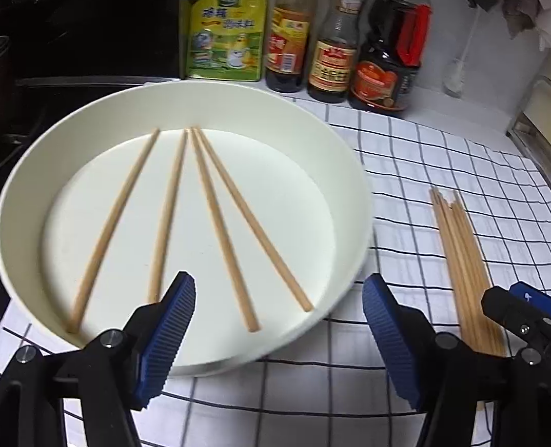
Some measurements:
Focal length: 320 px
depth to the spot at pixel (296, 387)	19.6 cm
3D dist the spot at pixel (365, 406) to the spot at pixel (66, 358)	19.3 cm
the spot at pixel (365, 406) observed depth	18.9 cm
